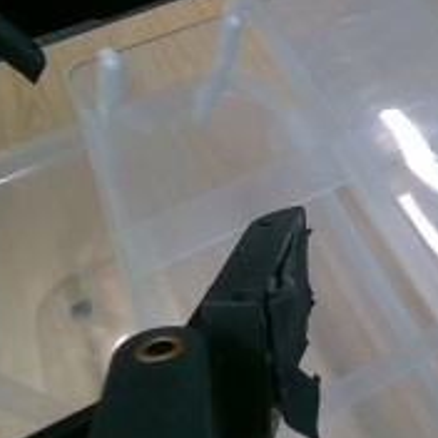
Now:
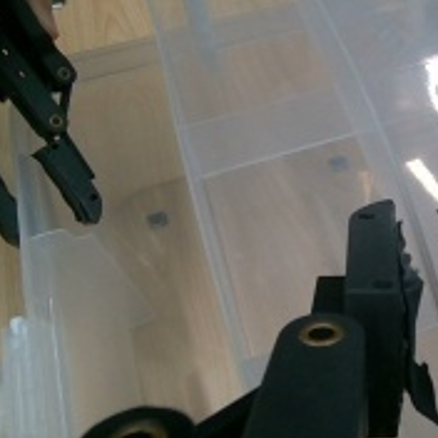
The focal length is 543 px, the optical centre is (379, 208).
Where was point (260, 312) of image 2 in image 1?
hidden
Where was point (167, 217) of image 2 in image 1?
[91, 305]
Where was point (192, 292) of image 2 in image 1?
hidden
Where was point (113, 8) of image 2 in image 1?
[35, 94]
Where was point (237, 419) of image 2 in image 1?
on the gripper
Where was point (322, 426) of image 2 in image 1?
on the gripper
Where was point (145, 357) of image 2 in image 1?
out of view
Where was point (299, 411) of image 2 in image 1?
on the gripper
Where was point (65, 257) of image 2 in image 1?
out of view
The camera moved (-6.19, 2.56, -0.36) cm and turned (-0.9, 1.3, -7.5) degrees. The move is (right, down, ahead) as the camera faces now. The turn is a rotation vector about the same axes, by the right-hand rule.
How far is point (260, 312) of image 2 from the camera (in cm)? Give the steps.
Same point in image 1: hidden, so can't triangulate
Estimated depth ≈ 30.3 cm
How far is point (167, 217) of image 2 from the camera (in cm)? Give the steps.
Same point in image 1: (91, 305)
Lens distortion: small
Without the rotation = (91, 305) rotated by (0.9, -1.3, 7.5) degrees = (66, 258)
Shift in x = 66 − 167 = -101 px
Pixels from centre = 66 − 379 = -313 px
Depth = (focal length × move right − pixels from centre × move ahead) ÷ shift = (543 × (-6.19) − (-313) × (-0.36)) ÷ (-101) = (-3361.17 − 112.68) ÷ (-101) = -3473.85 ÷ (-101) = 34.4 cm
